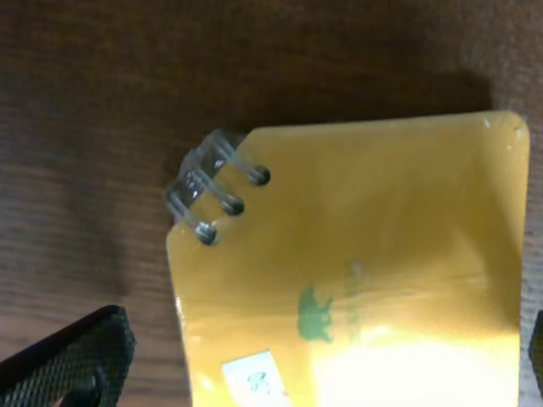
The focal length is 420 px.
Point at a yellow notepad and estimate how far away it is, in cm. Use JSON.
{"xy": [346, 292], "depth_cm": 9.2}
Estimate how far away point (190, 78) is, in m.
0.10
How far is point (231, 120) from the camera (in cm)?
9.9
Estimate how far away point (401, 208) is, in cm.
8.9
